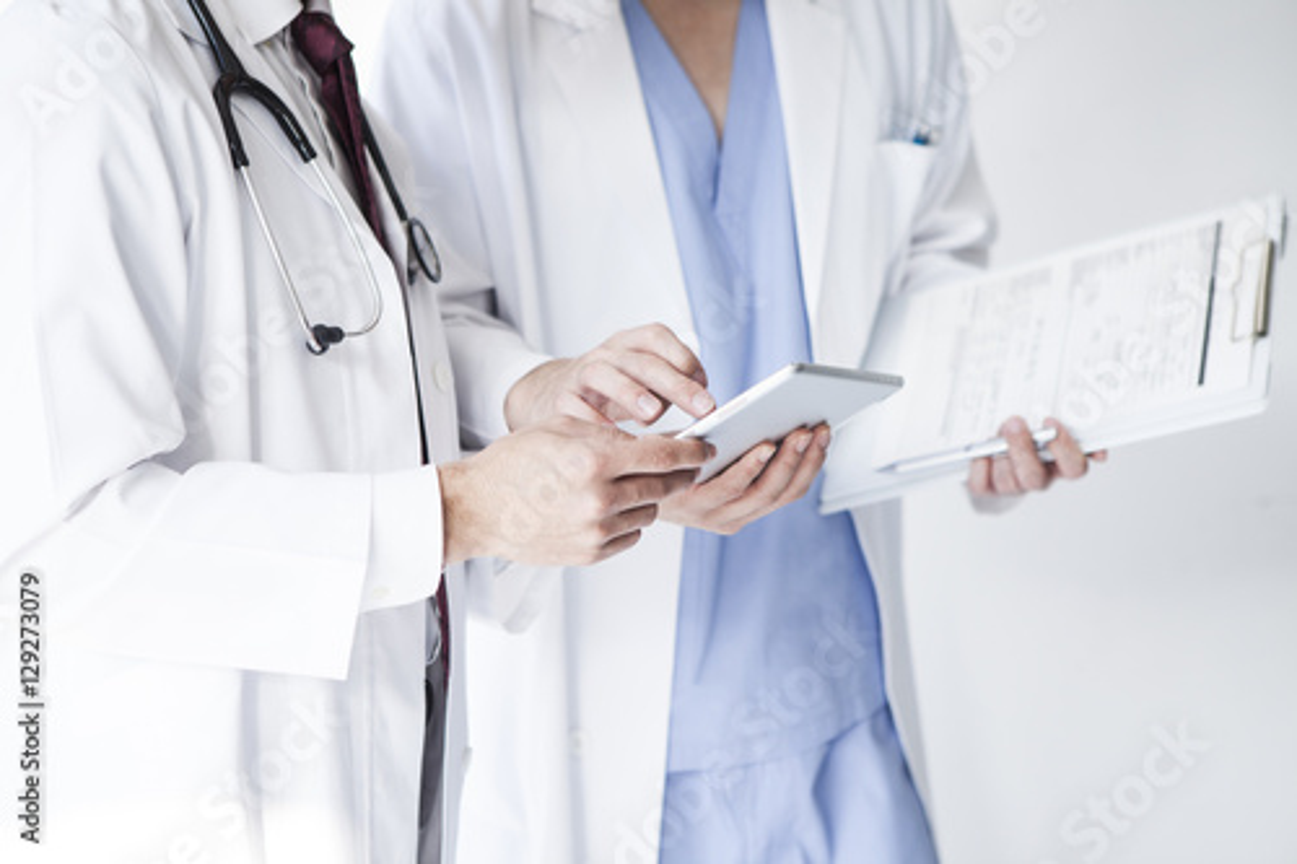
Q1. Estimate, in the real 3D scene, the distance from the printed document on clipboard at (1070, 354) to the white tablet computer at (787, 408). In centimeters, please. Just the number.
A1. 32.4

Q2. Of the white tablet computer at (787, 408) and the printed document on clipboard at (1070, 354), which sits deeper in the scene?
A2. printed document on clipboard

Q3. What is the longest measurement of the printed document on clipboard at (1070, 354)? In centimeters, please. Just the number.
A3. 31.6

